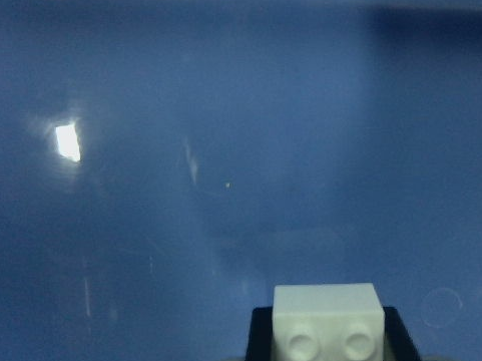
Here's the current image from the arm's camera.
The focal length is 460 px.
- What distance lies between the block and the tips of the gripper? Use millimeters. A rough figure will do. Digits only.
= 29
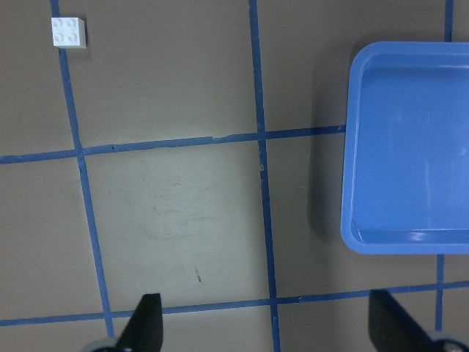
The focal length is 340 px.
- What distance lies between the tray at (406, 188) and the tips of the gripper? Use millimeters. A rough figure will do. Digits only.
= 370
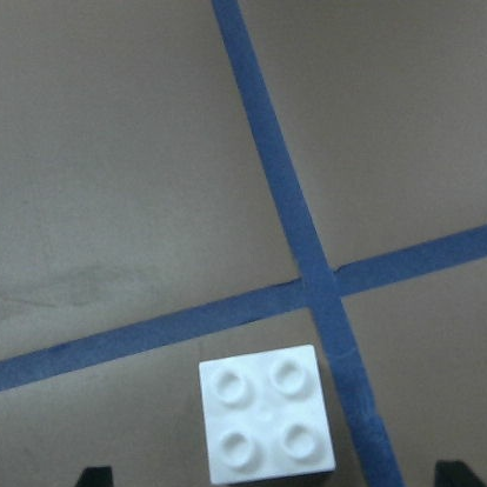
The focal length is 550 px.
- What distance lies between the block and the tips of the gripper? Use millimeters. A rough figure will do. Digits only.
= 31
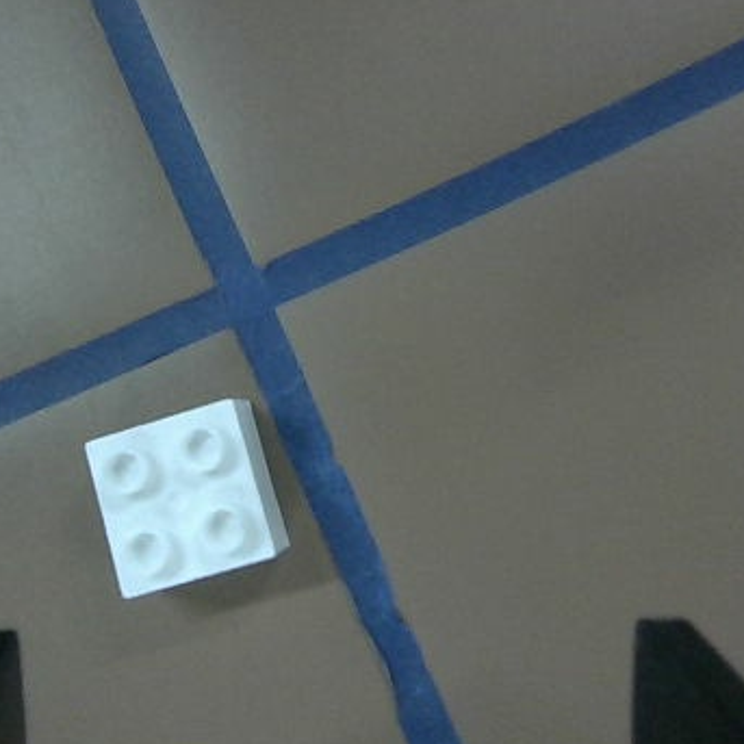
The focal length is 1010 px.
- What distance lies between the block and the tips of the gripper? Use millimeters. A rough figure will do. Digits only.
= 48
